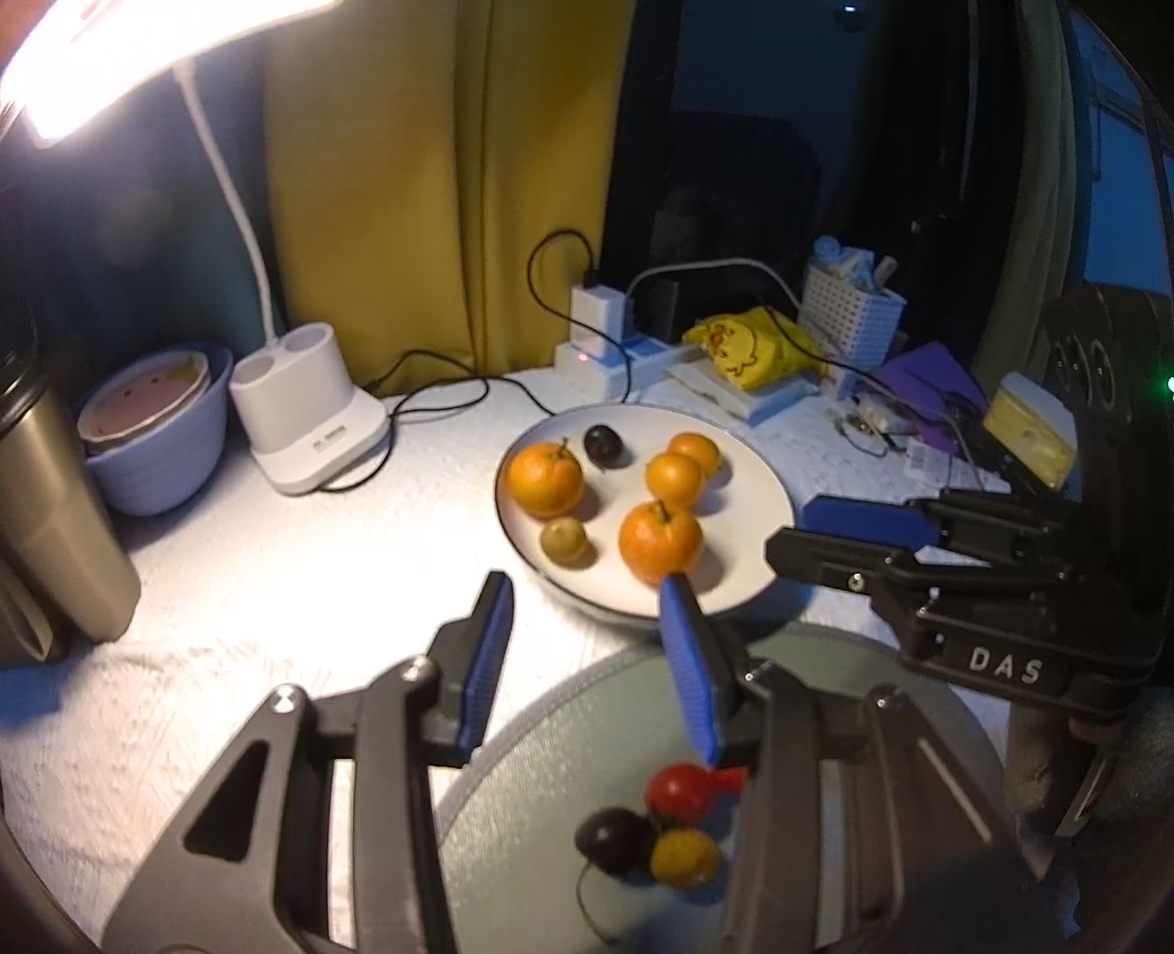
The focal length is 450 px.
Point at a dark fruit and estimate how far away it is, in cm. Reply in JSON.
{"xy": [601, 442], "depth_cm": 29.4}
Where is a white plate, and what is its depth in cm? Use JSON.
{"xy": [743, 505], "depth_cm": 28.2}
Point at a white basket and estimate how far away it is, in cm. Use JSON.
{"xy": [858, 319], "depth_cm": 39.9}
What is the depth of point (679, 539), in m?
0.216
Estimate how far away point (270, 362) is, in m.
0.257
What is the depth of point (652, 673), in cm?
19.7
